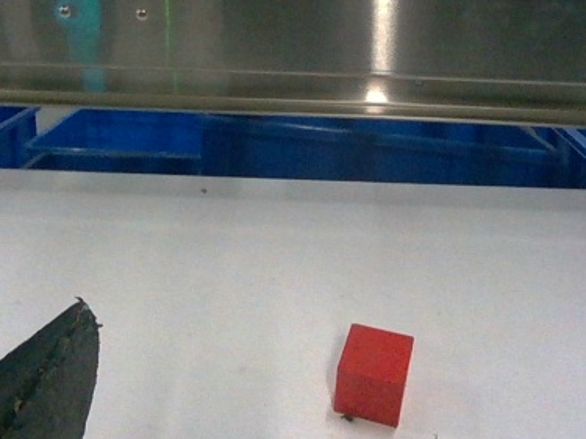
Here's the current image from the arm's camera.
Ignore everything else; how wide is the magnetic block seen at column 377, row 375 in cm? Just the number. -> 3.4
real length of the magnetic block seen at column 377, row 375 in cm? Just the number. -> 4.8
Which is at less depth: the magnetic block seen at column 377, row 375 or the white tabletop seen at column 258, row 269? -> magnetic block
